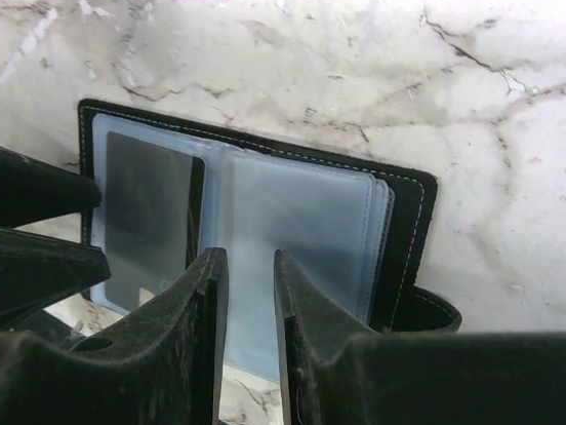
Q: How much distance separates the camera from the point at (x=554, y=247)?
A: 0.138 metres
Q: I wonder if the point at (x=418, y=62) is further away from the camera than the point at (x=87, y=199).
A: no
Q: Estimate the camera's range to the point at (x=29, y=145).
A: 0.225 metres
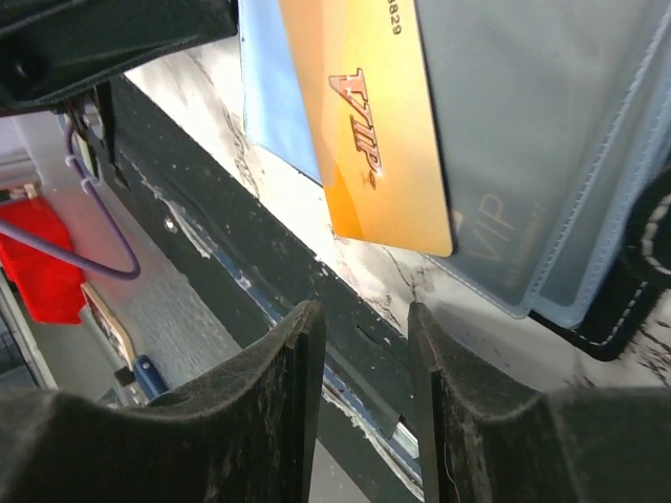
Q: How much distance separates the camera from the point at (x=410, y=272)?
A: 0.151 metres
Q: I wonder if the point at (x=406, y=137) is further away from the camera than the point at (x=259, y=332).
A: no
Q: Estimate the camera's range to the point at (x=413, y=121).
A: 0.111 metres
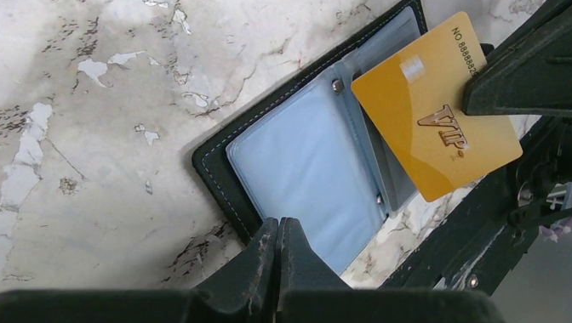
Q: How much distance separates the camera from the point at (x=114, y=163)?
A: 0.128 metres
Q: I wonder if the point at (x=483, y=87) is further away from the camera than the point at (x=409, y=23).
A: no
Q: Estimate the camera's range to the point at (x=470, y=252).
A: 0.296 metres
